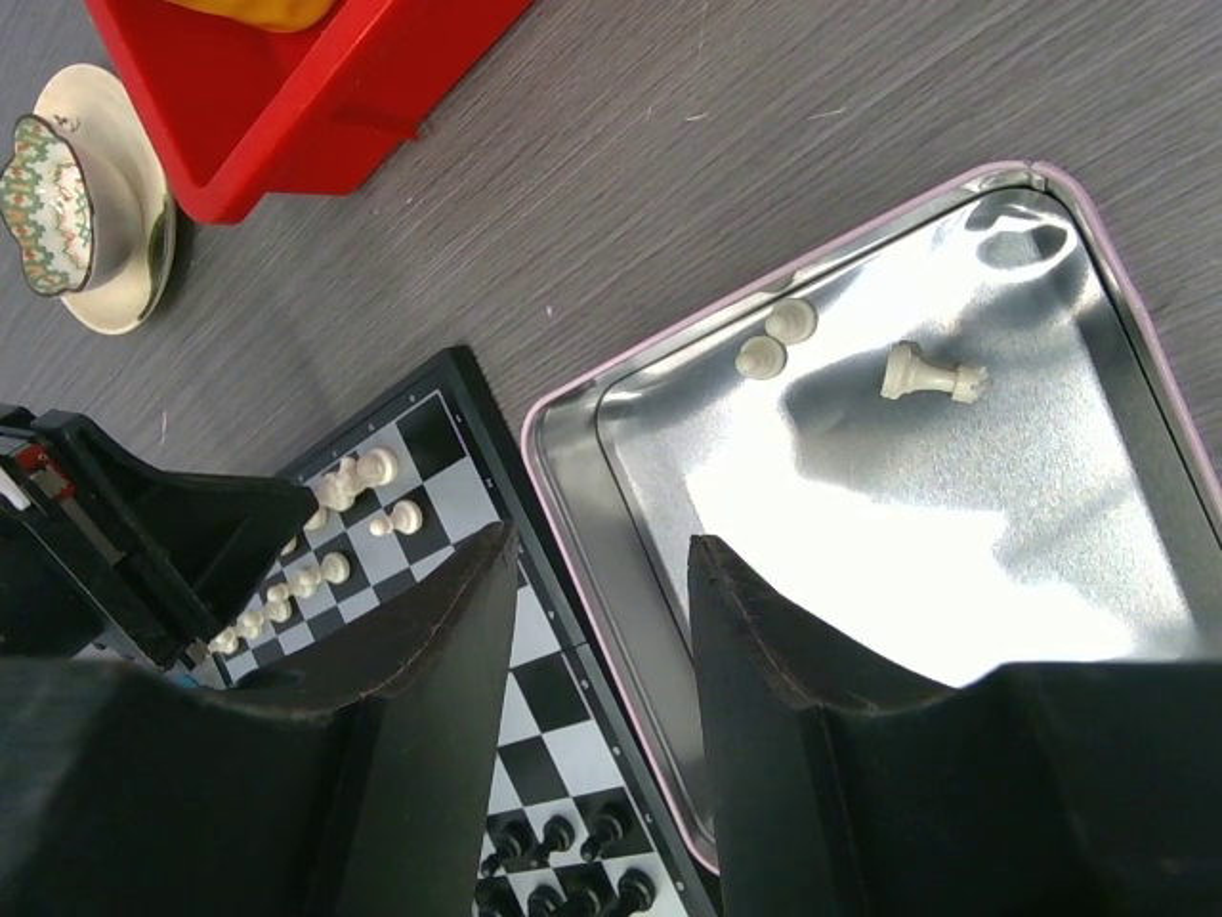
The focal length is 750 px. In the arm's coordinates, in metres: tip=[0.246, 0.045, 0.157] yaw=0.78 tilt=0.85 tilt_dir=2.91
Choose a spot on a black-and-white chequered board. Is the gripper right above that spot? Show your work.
Black-and-white chequered board: pixel (569, 759)
Going straight down, the gripper lands at: (811, 446)
Error right in the image: about -0.097 m
Error up in the image: about -0.149 m
Image right, in the arm's axes = (cos(yaw), sin(yaw)) = (cos(0.78), sin(0.78)) = (0.711, 0.703)
Image up, in the arm's axes = (-sin(yaw), cos(yaw)) = (-0.703, 0.711)
Move = error right * image right + error up * image up = -0.097 * (0.711, 0.703) + (-0.149) * (-0.703, 0.711) = (0.036, -0.174) m
Target = tip + move = (0.246, 0.045) + (0.036, -0.174) = (0.282, -0.129) m
Distance to move = sqrt(0.036^2 + (-0.174)^2) = 0.178 m
Lined up (within 0.02 m)? 0.178 >= 0.02, so no
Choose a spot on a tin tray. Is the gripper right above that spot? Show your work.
Tin tray: pixel (1033, 520)
Going straight down, the gripper lands at: (811, 446)
Error right in the image: about 0.072 m
Error up in the image: about -0.017 m
Image right, in the arm's axes = (cos(yaw), sin(yaw)) = (cos(0.78), sin(0.78)) = (0.711, 0.703)
Image up, in the arm's axes = (-sin(yaw), cos(yaw)) = (-0.703, 0.711)
Move = error right * image right + error up * image up = 0.072 * (0.711, 0.703) + (-0.017) * (-0.703, 0.711) = (0.063, 0.039) m
Target = tip + move = (0.246, 0.045) + (0.063, 0.039) = (0.309, 0.084) m
Distance to move = sqrt(0.063^2 + 0.039^2) = 0.074 m
Lined up (within 0.02 m)? 0.074 >= 0.02, so no
